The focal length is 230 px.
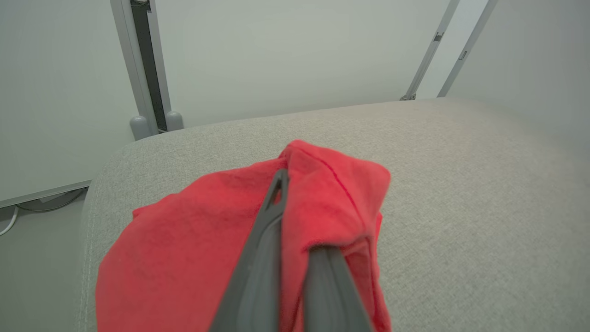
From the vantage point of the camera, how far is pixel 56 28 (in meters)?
0.377

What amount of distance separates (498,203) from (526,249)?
0.068 metres

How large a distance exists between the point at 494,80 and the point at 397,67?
354 mm

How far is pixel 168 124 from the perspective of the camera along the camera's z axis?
596mm

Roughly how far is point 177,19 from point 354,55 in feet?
1.854

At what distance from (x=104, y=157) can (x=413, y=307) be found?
27.87 inches

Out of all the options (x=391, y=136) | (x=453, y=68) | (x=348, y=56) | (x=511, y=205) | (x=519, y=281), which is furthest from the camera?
(x=453, y=68)

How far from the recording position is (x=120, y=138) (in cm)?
55.8

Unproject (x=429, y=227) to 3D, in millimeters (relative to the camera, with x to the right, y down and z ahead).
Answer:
(147, 68, 237)

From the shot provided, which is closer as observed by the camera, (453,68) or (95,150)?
(95,150)

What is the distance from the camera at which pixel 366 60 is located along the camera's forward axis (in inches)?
32.74

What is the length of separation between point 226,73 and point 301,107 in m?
0.301

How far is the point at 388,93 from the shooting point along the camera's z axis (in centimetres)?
103.5

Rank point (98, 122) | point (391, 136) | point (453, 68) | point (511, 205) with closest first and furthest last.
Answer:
point (511, 205), point (391, 136), point (98, 122), point (453, 68)

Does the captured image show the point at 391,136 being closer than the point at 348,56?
Yes

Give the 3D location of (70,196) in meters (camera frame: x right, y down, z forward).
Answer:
(-0.625, 0.091, 0.606)

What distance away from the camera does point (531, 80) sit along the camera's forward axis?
697 mm

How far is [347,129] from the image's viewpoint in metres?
0.387

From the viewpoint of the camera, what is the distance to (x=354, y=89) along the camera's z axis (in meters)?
0.895

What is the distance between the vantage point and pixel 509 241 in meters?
0.239

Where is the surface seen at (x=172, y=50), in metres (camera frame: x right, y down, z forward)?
(-0.271, -0.257, 0.501)

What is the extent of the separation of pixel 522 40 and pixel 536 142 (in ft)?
1.542

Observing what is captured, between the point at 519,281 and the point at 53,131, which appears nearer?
the point at 519,281
